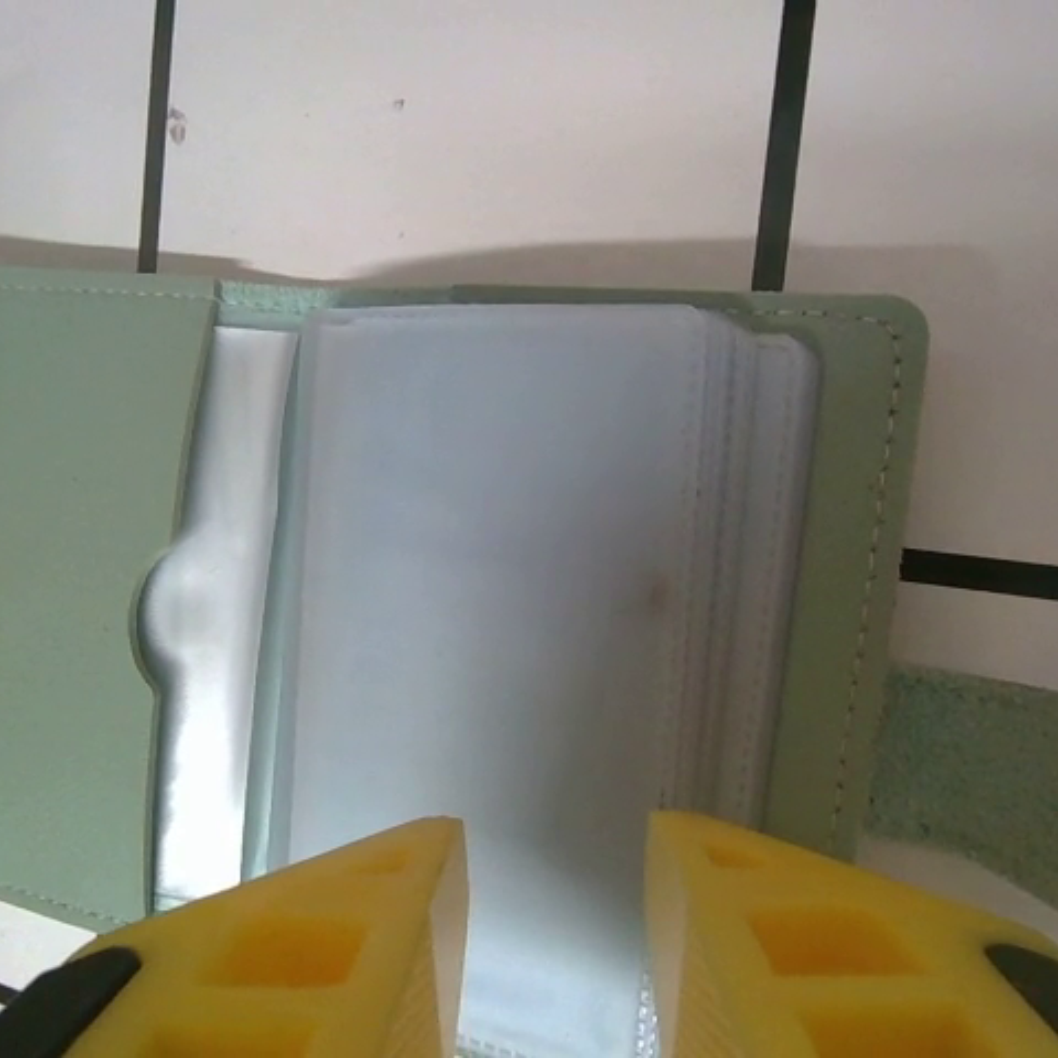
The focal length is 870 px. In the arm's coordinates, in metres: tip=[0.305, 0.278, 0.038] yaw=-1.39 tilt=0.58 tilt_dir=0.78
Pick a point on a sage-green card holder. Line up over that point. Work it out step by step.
Sage-green card holder: pixel (69, 386)
Spot straight below the gripper: (579, 837)
Error right in the picture ≈ -0.088 m
Error up in the picture ≈ 0.061 m
Picture right, in the arm's axes = (cos(yaw), sin(yaw)) = (cos(-1.39), sin(-1.39)) = (0.180, -0.984)
Picture up, in the arm's axes = (-sin(yaw), cos(yaw)) = (0.984, 0.180)
Move = error right × picture right + error up × picture up = -0.088 × (0.180, -0.984) + 0.061 × (0.984, 0.180) = (0.044, 0.098) m
Target = tip + move = (0.305, 0.278) + (0.044, 0.098) = (0.349, 0.376) m
Length of the move = √(0.044² + 0.098²) = 0.107 m
Lined up to begin with (within 0.02 m)? 0.107 ≥ 0.02, so no
